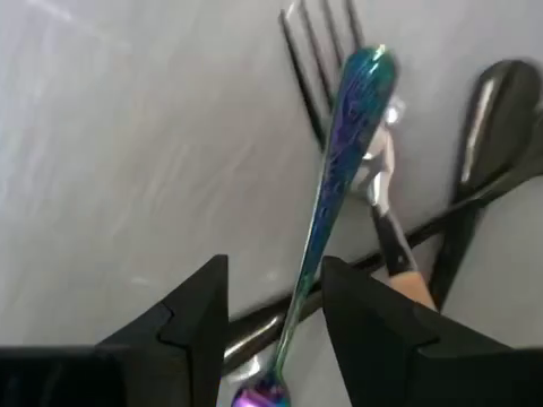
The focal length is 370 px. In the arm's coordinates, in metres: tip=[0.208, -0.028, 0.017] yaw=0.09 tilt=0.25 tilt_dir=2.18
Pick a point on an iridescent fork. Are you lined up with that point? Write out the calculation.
Iridescent fork: at (337, 193)
Going straight down, the gripper lands at: (280, 248)
Offset right in the picture ≈ 0.020 m
Offset up in the picture ≈ 0.021 m
Picture right, in the arm's axes = (cos(yaw), sin(yaw)) = (cos(0.09), sin(0.09)) = (0.996, 0.090)
Picture up, in the arm's axes = (-sin(yaw), cos(yaw)) = (-0.090, 0.996)
Move = offset right × picture right + offset up × picture up = 0.020 × (0.996, 0.090) + 0.021 × (-0.090, 0.996) = (0.018, 0.023) m
New position = tip + move = (0.208, -0.028) + (0.018, 0.023) = (0.226, -0.005) m
Length of the move = √(0.018² + 0.023²) = 0.029 m
Lined up (within 0.02 m)? 0.029 ≥ 0.02, so no
